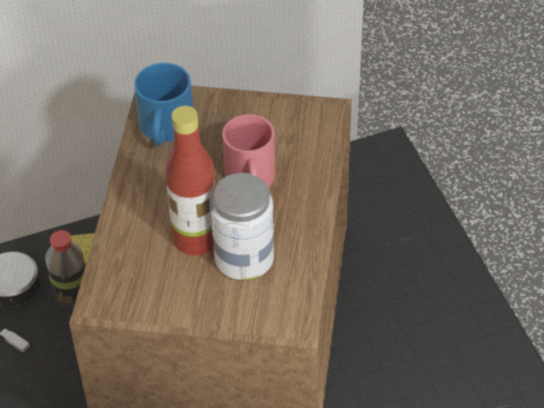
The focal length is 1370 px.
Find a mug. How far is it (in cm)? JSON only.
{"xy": [250, 139], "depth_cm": 185.8}
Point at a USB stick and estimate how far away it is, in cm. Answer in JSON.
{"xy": [14, 340], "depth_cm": 203.3}
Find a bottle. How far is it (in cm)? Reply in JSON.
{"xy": [65, 269], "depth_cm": 200.5}
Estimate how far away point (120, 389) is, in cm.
181.5
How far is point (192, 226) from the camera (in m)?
1.73
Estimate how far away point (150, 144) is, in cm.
190.3
